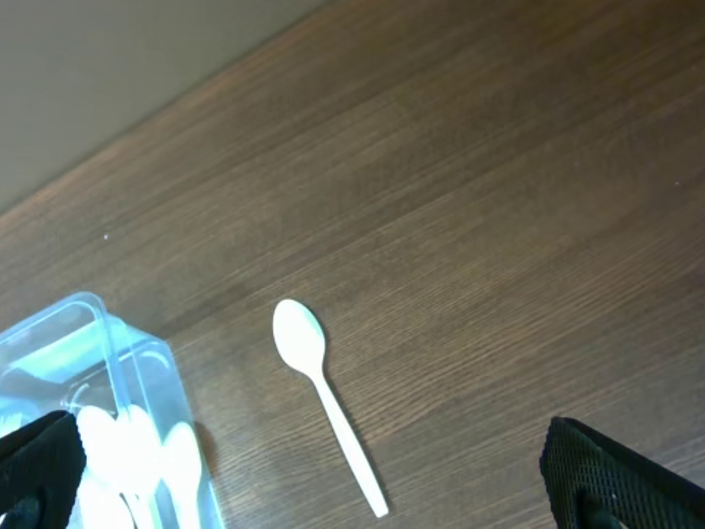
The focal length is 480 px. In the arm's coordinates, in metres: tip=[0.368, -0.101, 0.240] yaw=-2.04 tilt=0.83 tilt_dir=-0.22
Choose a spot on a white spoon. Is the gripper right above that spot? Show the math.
White spoon: pixel (326, 400)
Where the gripper would land: (408, 445)
Gap right in the image ≈ -0.057 m
Gap up in the image ≈ 0.031 m
Image right, in the arm's axes = (cos(yaw), sin(yaw)) = (cos(-2.04), sin(-2.04)) = (-0.452, -0.892)
Image up, in the arm's axes = (-sin(yaw), cos(yaw)) = (0.892, -0.452)
Move = gap right · image right + gap up · image up = -0.057 · (-0.452, -0.892) + 0.031 · (0.892, -0.452) = (0.053, 0.037) m
New position = tip + move = (0.368, -0.101) + (0.053, 0.037) = (0.421, -0.064) m
Distance to move = √(0.053² + 0.037²) = 0.065 m
Lined up (within 0.02 m)? 0.065 ≥ 0.02, so no
